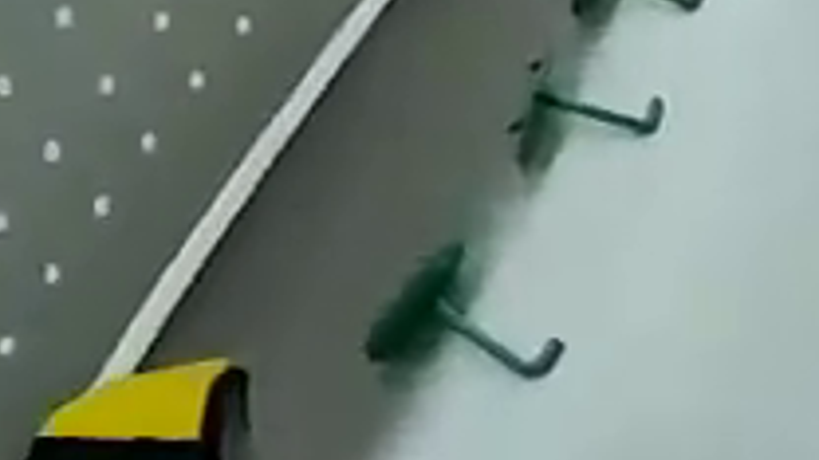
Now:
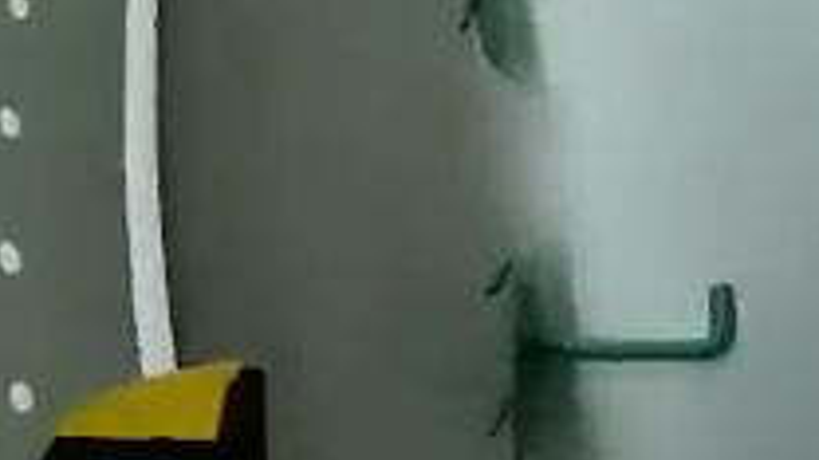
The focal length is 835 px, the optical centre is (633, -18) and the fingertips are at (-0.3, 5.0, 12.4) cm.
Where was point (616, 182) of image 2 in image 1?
[541, 252]
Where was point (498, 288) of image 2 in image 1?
[436, 264]
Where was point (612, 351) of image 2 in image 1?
[472, 335]
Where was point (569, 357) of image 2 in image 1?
[446, 322]
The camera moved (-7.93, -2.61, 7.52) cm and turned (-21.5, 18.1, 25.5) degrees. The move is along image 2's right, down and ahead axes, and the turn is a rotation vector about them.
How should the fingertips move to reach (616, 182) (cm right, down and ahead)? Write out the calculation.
In image 1: (541, 252)
Lens distortion: small
With the camera's turn undone = (541, 252) rotated by (21.5, -18.1, -25.5) degrees = (337, 17)
Parallax in x = 337 − 616 = -279 px
Pixels from centre = 337 − 633 = -296 px
Depth = (focal length × move right − pixels from centre × move ahead) / parallax = (835 × (-7.93) − (-296) × 7.52) / (-279) = (-6621.55 − (-2225.92)) / (-279) = -4395.63 / (-279) = 15.8 cm
Right of the camera = (x − centre x) × depth / focal length = (616 − 633) × 15.8 / 835 = -0.3 cm
Down from the camera = (y − centre y) × depth / focal length = (182 − (-18)) × 15.8 / 835 = 3.8 cm
From the fingertips = (right, down, depth) − fingertips = (-0.3, 3.8, 15.8) − (-0.3, 5.0, 12.4) = (0.0, -1.2, 3.4) cm
Between the fingers? no
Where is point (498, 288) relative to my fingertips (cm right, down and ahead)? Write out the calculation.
In image 1: (436, 264)
Lens distortion: significant, but it mostly cancels in the depth
With the camera's turn undone = (436, 264) rotated by (21.5, -18.1, -25.5) degrees = (243, 79)
Parallax in x = 243 − 498 = -255 px
Pixels from centre = 243 − 633 = -390 px
Depth = (focal length × move right − pixels from centre × move ahead) / parallax = (835 × (-7.93) − (-390) × 7.52) / (-255) = (-6621.55 − (-2932.8)) / (-255) = -3688.75 / (-255) = 14.5 cm
Right of the camera ≈ -2.5 cm
Down from the camera ≈ 5.7 cm
From the fingertips = (right, down, depth) − fingertips = (-2.5, 5.7, 14.5) − (-0.3, 5.0, 12.4) = (-2.2, 0.7, 2.1) cm
Between the fingers? no
